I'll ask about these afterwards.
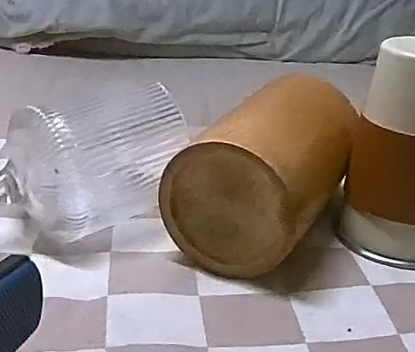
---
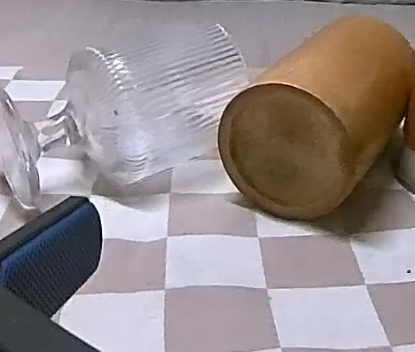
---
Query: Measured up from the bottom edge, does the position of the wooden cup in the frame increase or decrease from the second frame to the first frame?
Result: decrease
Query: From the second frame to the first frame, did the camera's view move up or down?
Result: up
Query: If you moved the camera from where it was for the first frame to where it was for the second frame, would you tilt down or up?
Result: down
